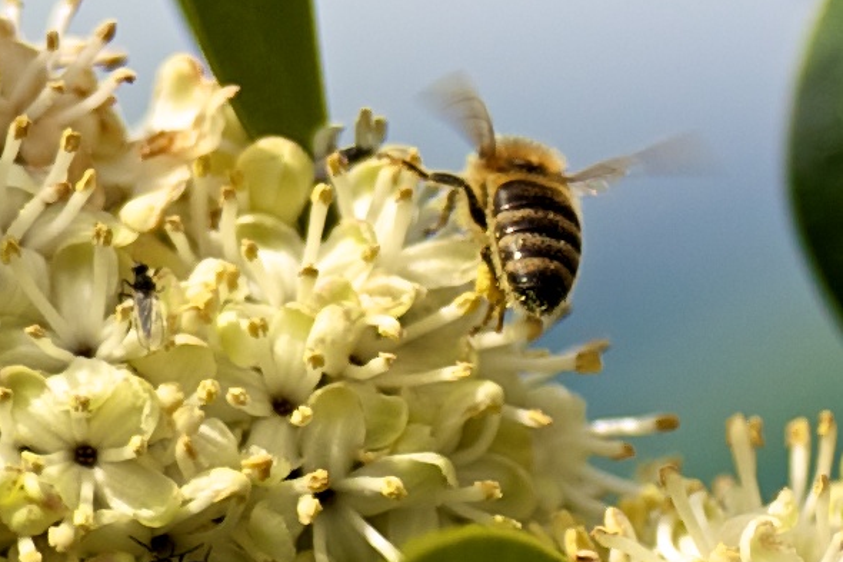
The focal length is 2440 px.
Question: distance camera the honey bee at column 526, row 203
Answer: Seen from the camera, the honey bee at column 526, row 203 lies at a depth of 11.0 centimeters.

